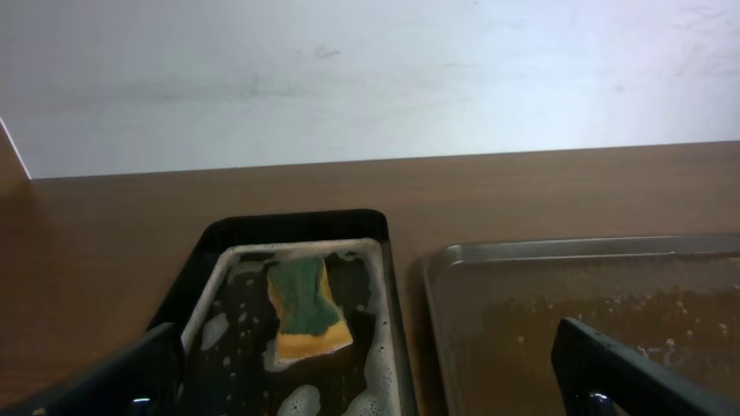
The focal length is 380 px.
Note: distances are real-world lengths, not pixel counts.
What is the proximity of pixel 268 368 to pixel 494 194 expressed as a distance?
1.180 ft

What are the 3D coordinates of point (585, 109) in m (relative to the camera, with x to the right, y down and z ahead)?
(0.344, -0.161, 0.601)

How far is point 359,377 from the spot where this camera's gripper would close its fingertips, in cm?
19.6

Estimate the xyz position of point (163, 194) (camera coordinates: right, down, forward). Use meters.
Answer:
(-0.303, -0.021, 0.542)

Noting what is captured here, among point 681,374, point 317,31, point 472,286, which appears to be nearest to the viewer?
point 681,374

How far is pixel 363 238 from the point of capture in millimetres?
408

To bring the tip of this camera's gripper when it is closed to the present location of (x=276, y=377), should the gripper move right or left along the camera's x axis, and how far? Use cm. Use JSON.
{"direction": "left", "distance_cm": 6.8}

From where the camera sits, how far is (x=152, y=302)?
1.145 feet

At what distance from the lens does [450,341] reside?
0.29 metres

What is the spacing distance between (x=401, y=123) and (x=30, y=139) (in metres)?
0.59

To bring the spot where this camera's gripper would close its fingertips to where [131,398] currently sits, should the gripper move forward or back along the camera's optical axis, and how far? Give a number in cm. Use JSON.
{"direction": "back", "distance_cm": 2.0}

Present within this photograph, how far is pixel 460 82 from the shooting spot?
0.57 meters

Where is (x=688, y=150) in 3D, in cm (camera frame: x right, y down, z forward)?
(52.0, -9.6, 61.0)

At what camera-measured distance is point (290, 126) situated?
1.948 feet

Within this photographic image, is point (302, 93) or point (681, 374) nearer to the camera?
point (681, 374)

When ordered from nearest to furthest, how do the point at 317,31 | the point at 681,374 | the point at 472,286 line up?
the point at 681,374
the point at 472,286
the point at 317,31

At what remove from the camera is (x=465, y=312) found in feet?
1.05

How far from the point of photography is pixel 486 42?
54.5cm

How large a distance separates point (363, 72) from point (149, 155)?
371mm

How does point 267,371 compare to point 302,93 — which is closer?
point 267,371

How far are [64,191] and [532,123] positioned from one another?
0.74 metres

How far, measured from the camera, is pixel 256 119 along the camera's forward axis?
0.59 m

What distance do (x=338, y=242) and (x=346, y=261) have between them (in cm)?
3.3

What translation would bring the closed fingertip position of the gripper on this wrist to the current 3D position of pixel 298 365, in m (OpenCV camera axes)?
(-0.054, 0.084, 0.186)

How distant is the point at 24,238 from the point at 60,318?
0.20m

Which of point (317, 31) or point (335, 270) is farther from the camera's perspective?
point (317, 31)

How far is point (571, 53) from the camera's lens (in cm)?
55.8
